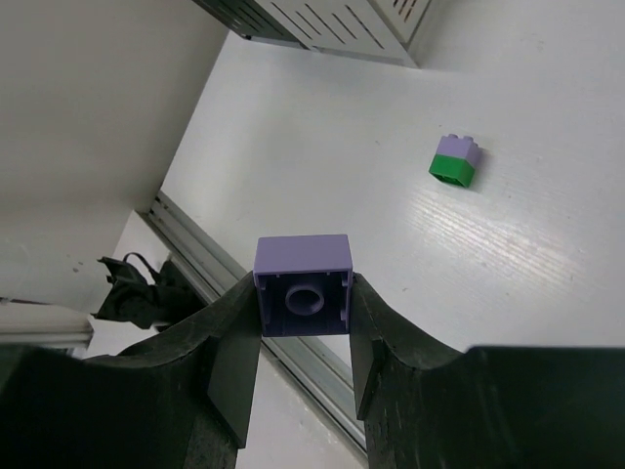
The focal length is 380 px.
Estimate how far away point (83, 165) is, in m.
0.702
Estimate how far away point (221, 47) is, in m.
0.766
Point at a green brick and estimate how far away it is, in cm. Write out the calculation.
Pixel: (450, 170)
Edge pixels: (431, 165), (473, 175)
Apparent size = √((473 − 431)² + (175 − 165)²) = 43 px
Real size ≈ 4.2 cm
Depth = focal length × real size / apparent size = 380 × 4.2 / 43 = 37.1 cm
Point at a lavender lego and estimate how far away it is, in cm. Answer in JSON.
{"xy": [303, 273], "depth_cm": 12.6}
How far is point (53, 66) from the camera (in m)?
0.612
